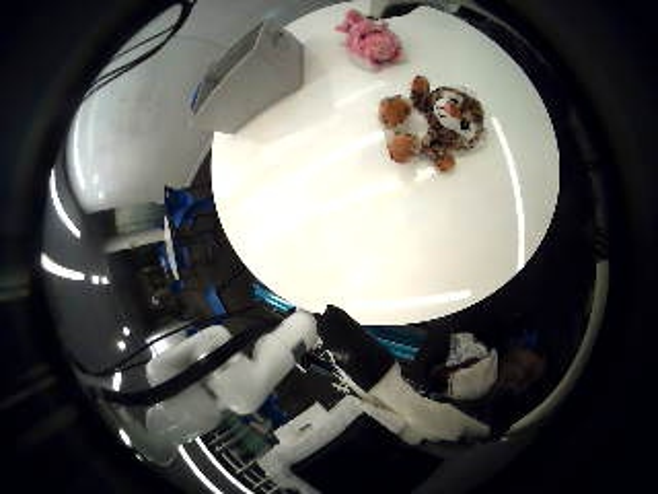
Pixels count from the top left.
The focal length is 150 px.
Prompt: Could you work out the distance between the brown-and-white striped plush tiger at <432, 126> and the round white table at <371, 237>?
[A] 16.7in [B] 7.8in
Response: [B] 7.8in

Prompt: Is the brown-and-white striped plush tiger at <432, 126> nearer the camera than the surface at <338, 138> is?
[A] Yes [B] No
Response: [A] Yes

Prompt: How far away does the surface at <212, 262> sit from the point where this was shot?
[A] 94.3in [B] 47.2in
Response: [A] 94.3in

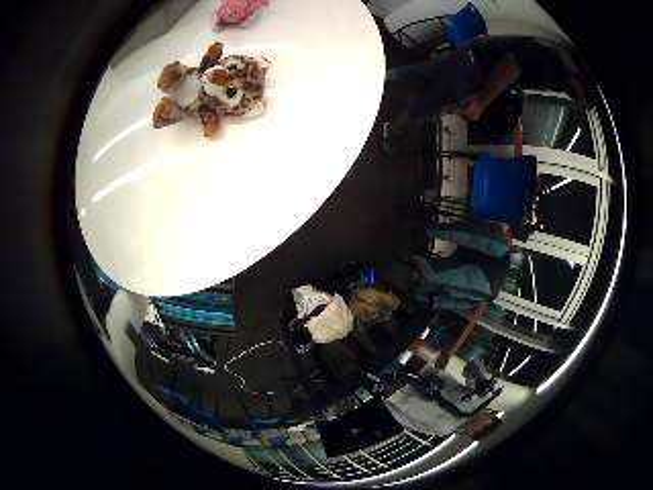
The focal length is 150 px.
Prompt: Could you work out the distance between the surface at <349, 325> and the surface at <421, 186>?
[A] 65.1in [B] 113.9in
Response: [A] 65.1in

Prompt: Is the surface at <421, 186> nearer the camera than the surface at <300, 96> is?
[A] Yes [B] No
Response: [B] No

Prompt: How far away does the surface at <229, 192> sit from the point where this was shot?
[A] 16.2in [B] 4.0in [C] 8.0in [D] 32.7in
Response: [C] 8.0in

